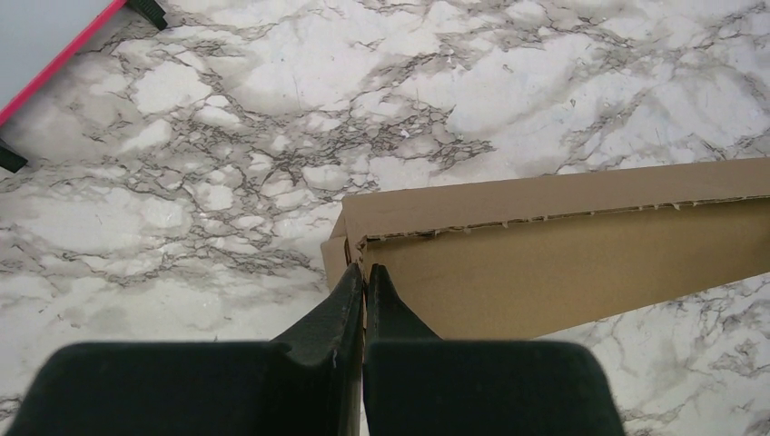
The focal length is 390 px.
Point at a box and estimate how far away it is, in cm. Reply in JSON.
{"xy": [522, 258], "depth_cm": 19.0}
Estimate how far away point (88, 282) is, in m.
0.303
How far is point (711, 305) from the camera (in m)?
0.433
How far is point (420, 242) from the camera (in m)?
0.177
